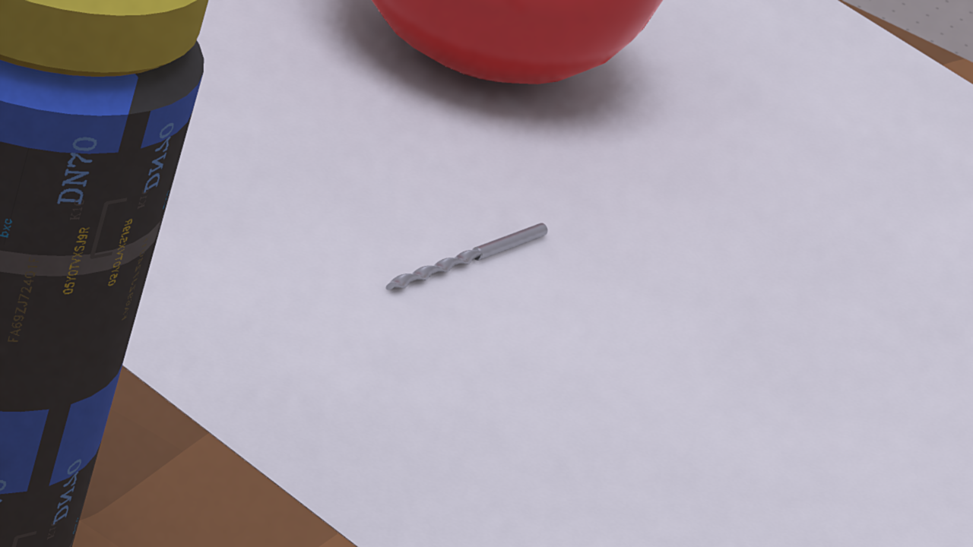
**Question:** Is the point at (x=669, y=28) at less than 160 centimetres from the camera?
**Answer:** yes

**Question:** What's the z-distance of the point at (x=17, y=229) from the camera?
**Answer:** 69.9 centimetres

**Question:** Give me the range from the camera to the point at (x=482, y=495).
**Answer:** 84.3 centimetres

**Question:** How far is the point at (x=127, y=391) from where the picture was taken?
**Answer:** 84.0 centimetres

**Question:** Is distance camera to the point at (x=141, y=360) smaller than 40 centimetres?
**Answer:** no

